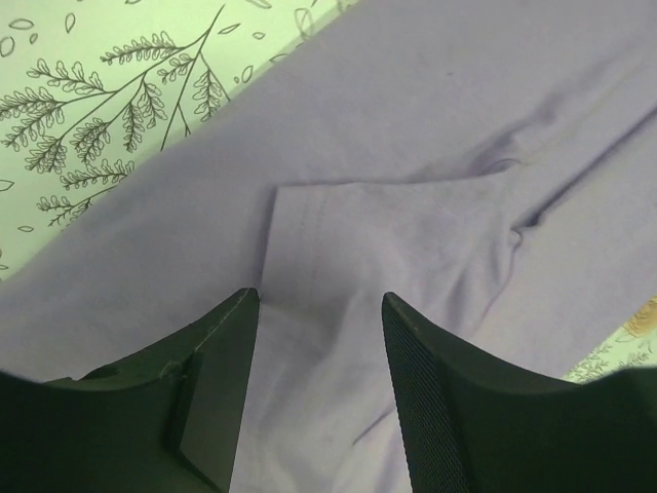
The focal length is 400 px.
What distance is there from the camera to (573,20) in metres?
0.174

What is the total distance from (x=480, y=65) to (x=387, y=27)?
4.6 centimetres

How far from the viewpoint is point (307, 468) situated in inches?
8.42

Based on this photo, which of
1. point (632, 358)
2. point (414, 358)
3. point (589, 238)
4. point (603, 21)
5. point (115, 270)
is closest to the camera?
point (414, 358)

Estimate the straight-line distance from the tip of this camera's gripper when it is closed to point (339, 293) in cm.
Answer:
2.8

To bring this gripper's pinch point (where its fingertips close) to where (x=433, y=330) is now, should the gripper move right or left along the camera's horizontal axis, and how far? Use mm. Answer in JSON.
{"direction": "right", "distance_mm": 30}

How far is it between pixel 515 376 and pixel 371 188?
10.7 cm

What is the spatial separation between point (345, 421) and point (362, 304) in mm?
72

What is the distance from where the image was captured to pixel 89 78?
138 mm

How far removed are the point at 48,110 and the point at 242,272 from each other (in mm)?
90

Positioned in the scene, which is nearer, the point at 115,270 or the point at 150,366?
the point at 150,366

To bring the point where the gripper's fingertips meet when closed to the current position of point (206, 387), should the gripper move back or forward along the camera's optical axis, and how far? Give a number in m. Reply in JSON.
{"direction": "back", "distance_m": 0.061}

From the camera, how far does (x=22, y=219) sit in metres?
0.148

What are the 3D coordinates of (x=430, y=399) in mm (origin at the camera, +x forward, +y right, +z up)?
(82, 22, -30)

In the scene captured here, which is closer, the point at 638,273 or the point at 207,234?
the point at 207,234

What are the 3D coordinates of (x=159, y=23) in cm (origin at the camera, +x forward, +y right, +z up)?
(13.7, -5.5, 7.8)

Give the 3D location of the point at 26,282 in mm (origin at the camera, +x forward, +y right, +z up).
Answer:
(154, -114, -13)

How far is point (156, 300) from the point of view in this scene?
0.164 metres

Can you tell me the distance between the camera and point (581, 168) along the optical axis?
0.205 metres

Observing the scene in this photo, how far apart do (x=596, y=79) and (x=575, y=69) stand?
1.4 centimetres

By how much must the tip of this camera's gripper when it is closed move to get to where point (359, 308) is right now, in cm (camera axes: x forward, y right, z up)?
(3.0, 1.9, -0.8)

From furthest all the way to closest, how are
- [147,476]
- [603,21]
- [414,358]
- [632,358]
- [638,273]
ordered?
[632,358] → [638,273] → [603,21] → [414,358] → [147,476]

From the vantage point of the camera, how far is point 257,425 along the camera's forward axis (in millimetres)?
195

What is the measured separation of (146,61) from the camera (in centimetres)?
14.0

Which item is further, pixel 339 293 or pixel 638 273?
pixel 638 273

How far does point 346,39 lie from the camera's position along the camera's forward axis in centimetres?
15.4

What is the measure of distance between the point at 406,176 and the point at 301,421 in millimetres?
128
